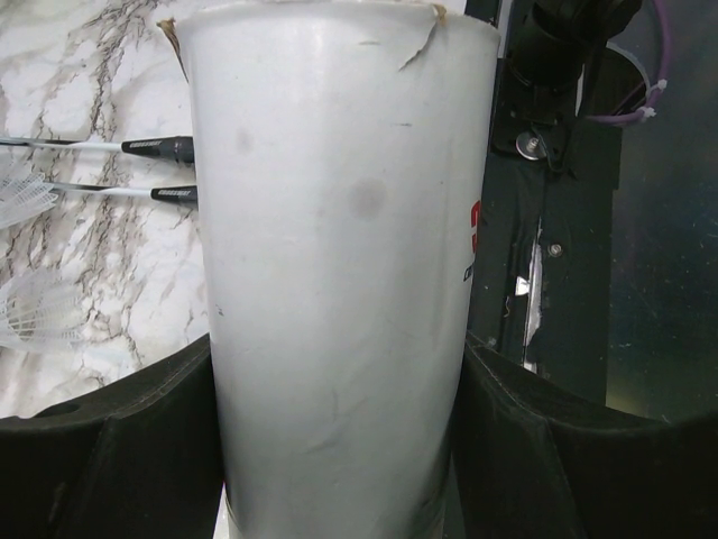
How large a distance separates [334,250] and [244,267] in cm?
1.7

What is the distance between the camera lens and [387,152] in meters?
0.069

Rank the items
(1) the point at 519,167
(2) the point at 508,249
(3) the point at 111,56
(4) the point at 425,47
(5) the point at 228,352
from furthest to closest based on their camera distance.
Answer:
(3) the point at 111,56, (1) the point at 519,167, (2) the point at 508,249, (5) the point at 228,352, (4) the point at 425,47

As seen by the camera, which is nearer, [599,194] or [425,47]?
[425,47]

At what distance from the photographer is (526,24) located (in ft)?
1.193

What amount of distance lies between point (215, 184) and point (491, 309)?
30.1cm

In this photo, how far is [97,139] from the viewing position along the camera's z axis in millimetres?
386

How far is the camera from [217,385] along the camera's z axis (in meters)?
0.101

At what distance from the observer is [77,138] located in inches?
15.19

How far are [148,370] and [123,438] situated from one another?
0.030 m

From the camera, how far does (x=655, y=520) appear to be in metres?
0.045

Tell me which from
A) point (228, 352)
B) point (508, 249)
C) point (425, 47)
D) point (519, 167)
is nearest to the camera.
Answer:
point (425, 47)

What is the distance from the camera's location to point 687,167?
0.387m

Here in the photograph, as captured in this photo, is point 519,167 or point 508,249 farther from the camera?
point 519,167

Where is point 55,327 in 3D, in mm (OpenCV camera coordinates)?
(-233, 40, 330)

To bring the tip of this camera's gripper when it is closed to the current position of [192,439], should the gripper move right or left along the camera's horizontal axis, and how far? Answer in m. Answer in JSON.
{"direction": "left", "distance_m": 0.032}

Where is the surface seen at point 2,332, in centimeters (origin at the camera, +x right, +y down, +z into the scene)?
(-22.9, 3.7, 27.7)

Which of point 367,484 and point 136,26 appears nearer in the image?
point 367,484

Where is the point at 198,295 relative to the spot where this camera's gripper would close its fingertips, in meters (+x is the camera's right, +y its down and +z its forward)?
(-0.121, -0.002, 0.193)

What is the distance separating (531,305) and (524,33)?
0.231m

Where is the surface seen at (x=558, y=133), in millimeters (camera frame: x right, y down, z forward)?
(174, -126, 388)

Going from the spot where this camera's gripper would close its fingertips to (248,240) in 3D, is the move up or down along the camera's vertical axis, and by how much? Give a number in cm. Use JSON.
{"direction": "up", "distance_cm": 2.5}

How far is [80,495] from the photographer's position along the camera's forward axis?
0.200 ft

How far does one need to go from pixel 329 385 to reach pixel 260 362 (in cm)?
1.4

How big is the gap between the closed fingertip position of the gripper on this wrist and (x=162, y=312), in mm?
239

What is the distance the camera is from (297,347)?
78 millimetres

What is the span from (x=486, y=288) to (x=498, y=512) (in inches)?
10.99
